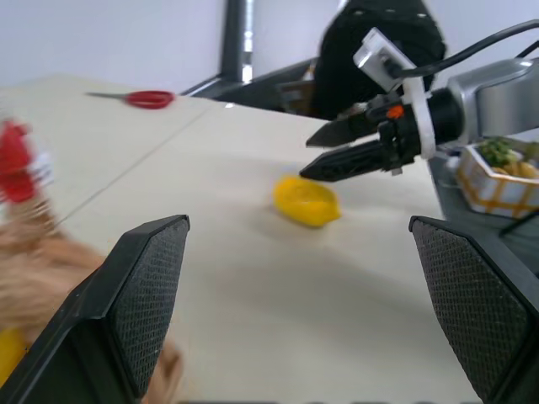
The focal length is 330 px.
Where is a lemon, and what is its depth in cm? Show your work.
Pixel: (306, 203)
Edge pixels: (273, 189), (340, 215)
Apparent size = √((340 - 273)² + (215 - 189)²) = 72 px
Real size ≈ 7.4 cm
Distance = focal length · real size / apparent size = 330 · 7.4 / 72 = 33.9 cm
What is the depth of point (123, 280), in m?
0.06
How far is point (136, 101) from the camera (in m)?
0.62
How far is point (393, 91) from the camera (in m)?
0.30
